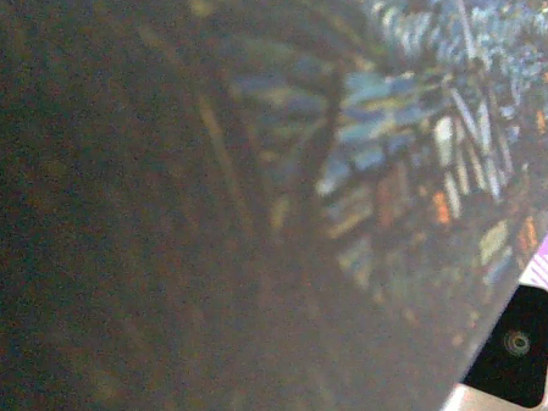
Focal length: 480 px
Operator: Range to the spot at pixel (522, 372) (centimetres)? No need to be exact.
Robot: I'd say 17 cm.
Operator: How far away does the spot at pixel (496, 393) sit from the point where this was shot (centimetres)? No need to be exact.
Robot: Close to 18 cm.
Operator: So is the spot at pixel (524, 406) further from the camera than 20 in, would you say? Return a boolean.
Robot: False
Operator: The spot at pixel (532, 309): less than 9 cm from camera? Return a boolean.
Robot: False
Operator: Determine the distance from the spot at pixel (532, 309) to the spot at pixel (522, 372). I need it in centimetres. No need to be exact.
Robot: About 2 cm apart.
